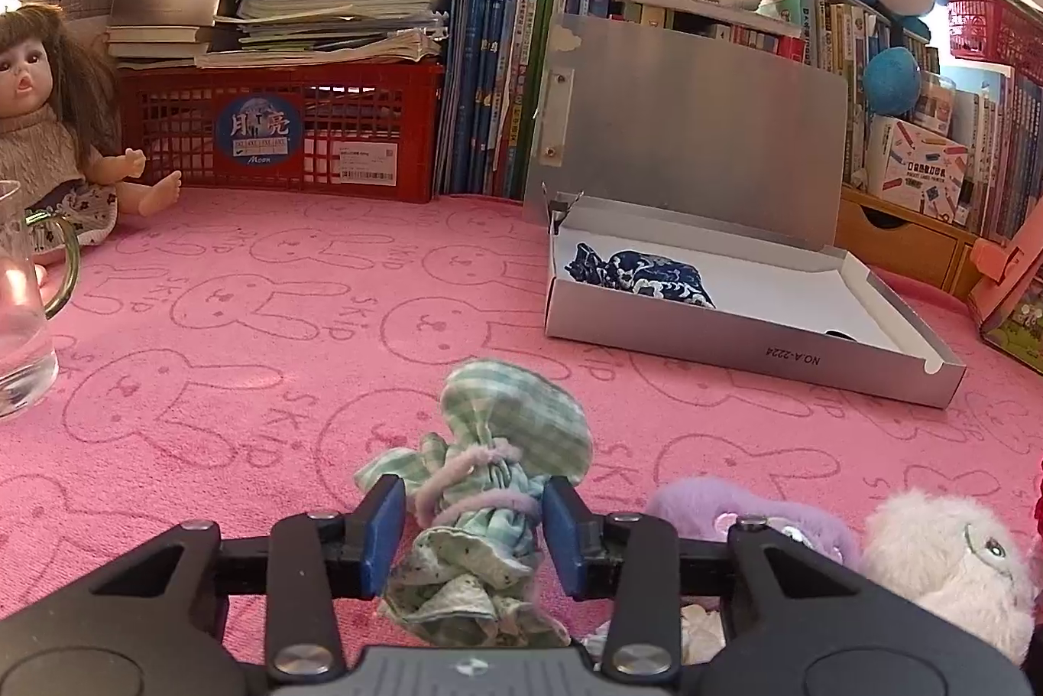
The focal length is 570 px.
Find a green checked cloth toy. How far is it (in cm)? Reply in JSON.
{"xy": [513, 417], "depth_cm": 15.8}
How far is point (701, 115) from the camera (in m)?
0.49
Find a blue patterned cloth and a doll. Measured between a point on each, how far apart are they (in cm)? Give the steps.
Blue patterned cloth: pixel (635, 270), depth ≈ 33.1 cm
Doll: pixel (33, 120), depth ≈ 32.7 cm
Difference across the image ≈ 47.1 cm
Depth difference = 33.1 − 32.7 = 0.4 cm
Total distance = √(difference across the image² + depth difference²) = √(47.1² + 0.4²) = 47.1 cm
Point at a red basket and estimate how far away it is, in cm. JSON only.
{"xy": [291, 128], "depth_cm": 52.8}
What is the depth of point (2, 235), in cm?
18.2
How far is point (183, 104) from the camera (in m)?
0.52
